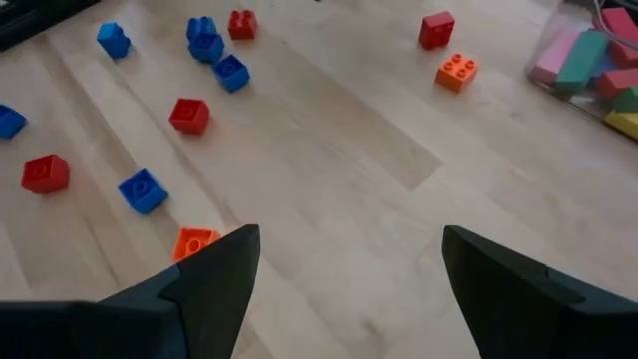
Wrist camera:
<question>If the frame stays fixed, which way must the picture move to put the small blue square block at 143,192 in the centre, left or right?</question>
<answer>Right.</answer>
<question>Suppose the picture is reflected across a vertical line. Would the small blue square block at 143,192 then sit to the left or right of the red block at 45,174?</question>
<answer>Left.</answer>
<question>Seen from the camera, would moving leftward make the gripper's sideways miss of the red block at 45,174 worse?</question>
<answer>No.</answer>
